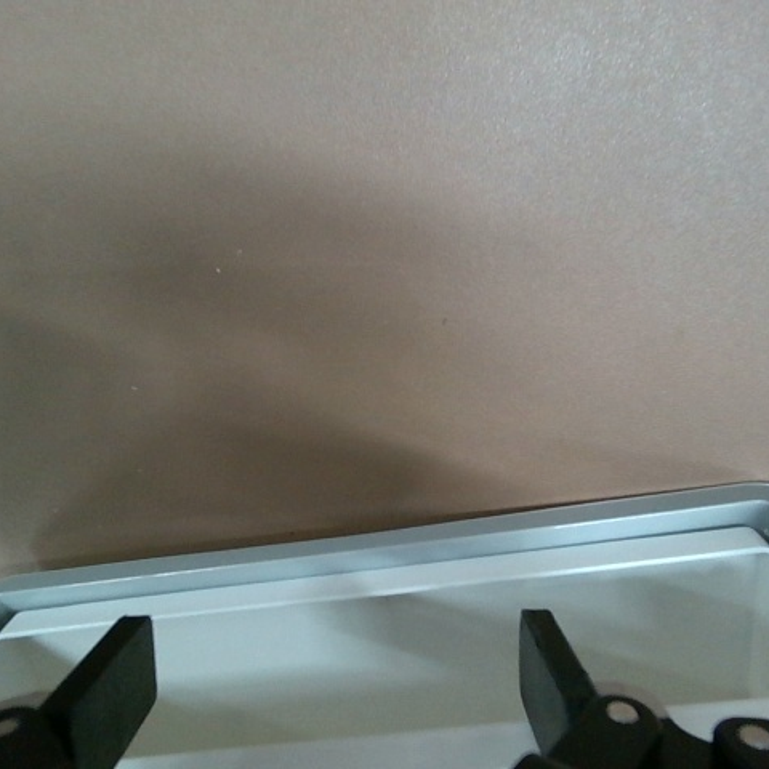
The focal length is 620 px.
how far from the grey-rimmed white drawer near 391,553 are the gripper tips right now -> 42 millimeters
